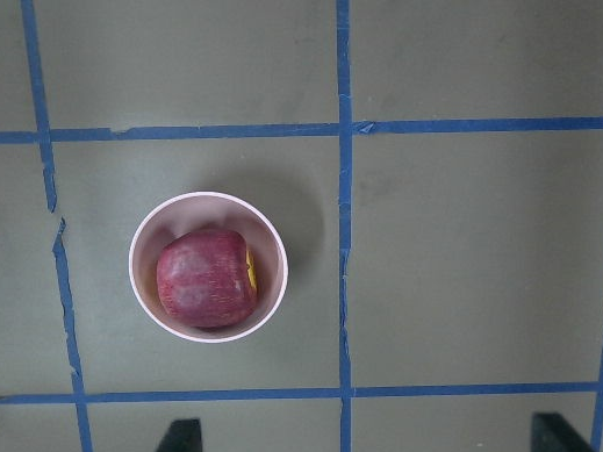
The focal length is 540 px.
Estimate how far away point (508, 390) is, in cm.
49.1
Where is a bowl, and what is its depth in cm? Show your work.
Position in the image: (185, 214)
Opposite edges: (129, 267), (287, 267)
Apparent span = 287 - 129 = 158 px
Physical span ≈ 12.0 cm
Distance = focal length × physical span / apparent span = 540 × 12.0 / 158 = 41.0 cm
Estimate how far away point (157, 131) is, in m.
0.434
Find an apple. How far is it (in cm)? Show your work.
Position in the image: (206, 278)
Opposite edges: (157, 278), (255, 278)
Apparent span = 255 - 157 = 98 px
Physical span ≈ 7.1 cm
Distance = focal length × physical span / apparent span = 540 × 7.1 / 98 = 39.1 cm
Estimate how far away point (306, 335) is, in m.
0.478
